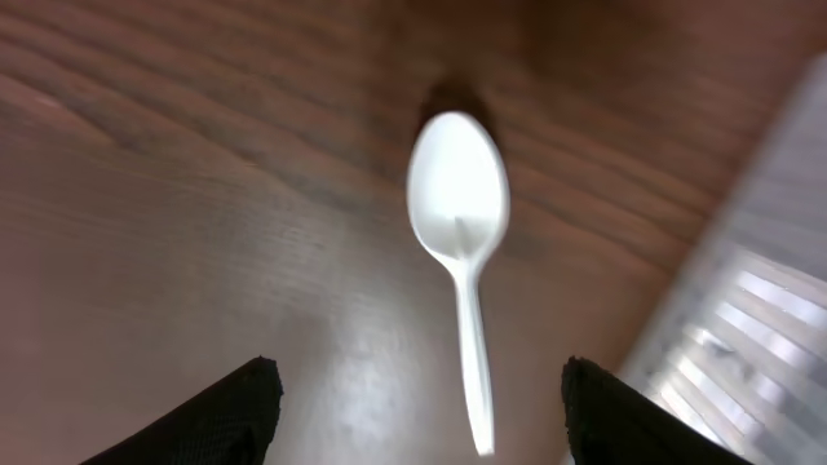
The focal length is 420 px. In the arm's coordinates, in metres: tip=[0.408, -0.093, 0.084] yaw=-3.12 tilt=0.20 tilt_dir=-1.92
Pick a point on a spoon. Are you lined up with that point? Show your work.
Spoon: at (461, 246)
Spot straight below the gripper: (399, 257)
Offset right in the image ≈ 0.026 m
Offset up in the image ≈ 0.006 m
Image right, in the arm's axes = (cos(yaw), sin(yaw)) = (cos(-3.12), sin(-3.12)) = (-1.000, -0.022)
Image up, in the arm's axes = (-sin(yaw), cos(yaw)) = (0.022, -1.000)
Move = offset right × image right + offset up × image up = 0.026 × (-1.000, -0.022) + 0.006 × (0.022, -1.000) = (-0.026, -0.007) m
Goal = tip + move = (0.408, -0.093) + (-0.026, -0.007) = (0.382, -0.100) m
Distance to move = √((-0.026)² + (-0.007)²) = 0.027 m
Lined up (within 0.02 m)? 0.027 ≥ 0.02, so no
